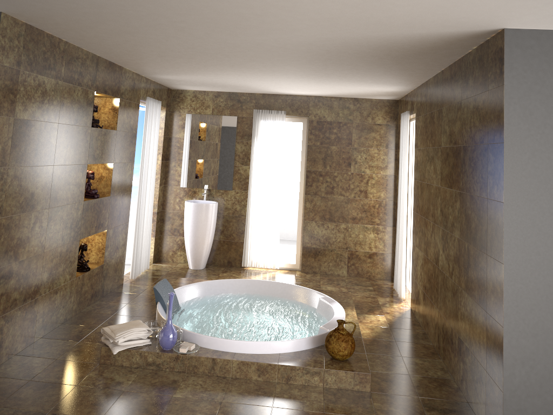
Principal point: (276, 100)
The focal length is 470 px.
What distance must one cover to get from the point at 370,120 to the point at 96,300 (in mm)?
4120

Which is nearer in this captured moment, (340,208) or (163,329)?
(163,329)

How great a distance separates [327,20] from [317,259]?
4492 mm

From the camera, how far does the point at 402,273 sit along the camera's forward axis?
558 cm

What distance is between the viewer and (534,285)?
273 centimetres

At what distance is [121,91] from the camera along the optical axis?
5.22 metres

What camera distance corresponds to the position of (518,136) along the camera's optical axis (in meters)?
2.83

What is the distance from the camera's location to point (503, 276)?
9.01ft

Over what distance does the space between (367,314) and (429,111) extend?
224 centimetres

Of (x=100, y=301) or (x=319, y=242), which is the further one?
(x=319, y=242)

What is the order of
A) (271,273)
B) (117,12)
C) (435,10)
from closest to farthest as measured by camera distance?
(435,10)
(117,12)
(271,273)

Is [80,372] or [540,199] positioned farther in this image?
[80,372]

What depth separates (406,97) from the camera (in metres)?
6.10

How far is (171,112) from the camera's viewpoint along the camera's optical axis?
6.96 metres

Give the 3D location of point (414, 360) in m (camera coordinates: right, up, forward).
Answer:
(1.15, -2.16, 3.87)

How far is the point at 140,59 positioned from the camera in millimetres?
4734

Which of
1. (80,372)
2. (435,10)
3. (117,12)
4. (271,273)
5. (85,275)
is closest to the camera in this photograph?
(435,10)

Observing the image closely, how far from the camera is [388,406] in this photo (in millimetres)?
3129

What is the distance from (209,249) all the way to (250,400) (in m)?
3.39

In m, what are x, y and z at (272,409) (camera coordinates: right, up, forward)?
(-0.02, -2.00, 3.01)

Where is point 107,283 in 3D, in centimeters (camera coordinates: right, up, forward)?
(-185, -201, 511)

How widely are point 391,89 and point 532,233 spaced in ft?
10.4

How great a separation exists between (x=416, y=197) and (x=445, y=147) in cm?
129
